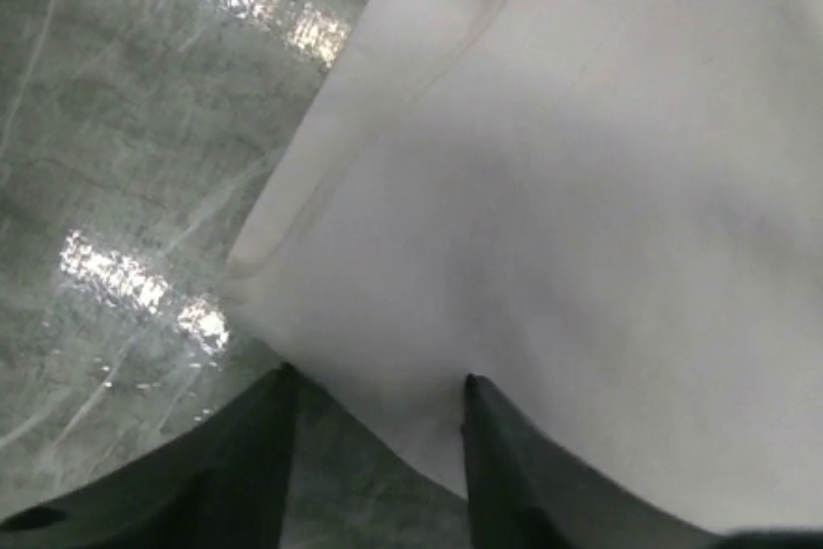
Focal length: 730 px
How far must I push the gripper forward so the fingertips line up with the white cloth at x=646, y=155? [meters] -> Around 0.035 meters to go.
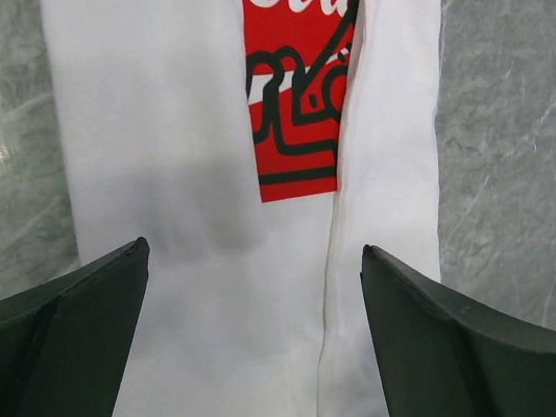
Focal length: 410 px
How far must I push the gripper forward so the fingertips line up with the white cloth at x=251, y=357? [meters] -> Around 0.009 meters to go.
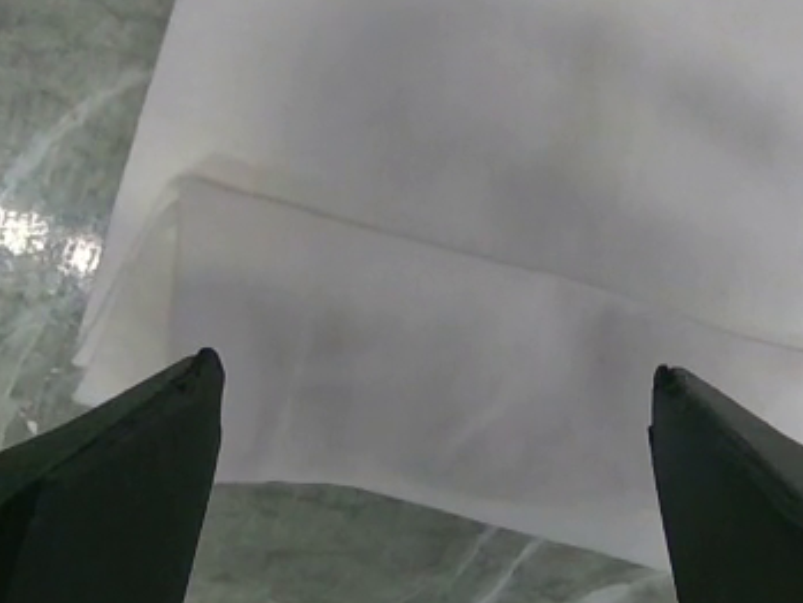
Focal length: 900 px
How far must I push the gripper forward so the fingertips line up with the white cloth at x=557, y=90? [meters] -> Around 0.069 meters to go.
